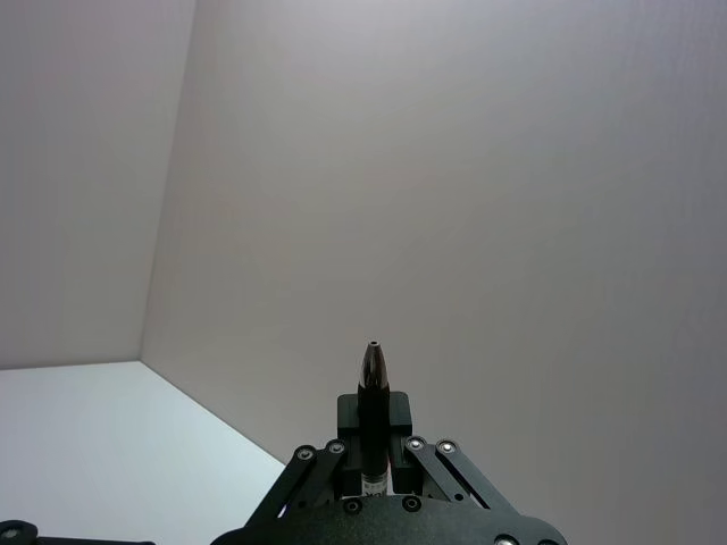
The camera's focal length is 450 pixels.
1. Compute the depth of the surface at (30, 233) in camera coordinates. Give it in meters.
Looks like 0.695 meters.
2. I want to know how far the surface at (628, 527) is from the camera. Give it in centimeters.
That's 34.5 centimeters.
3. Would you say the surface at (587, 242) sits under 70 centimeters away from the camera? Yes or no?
Yes.
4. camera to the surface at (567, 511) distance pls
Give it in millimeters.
I'd estimate 375 millimeters.
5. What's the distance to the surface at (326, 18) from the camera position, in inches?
I'd estimate 24.0 inches.
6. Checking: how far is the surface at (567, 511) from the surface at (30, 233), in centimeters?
~80.8 centimeters
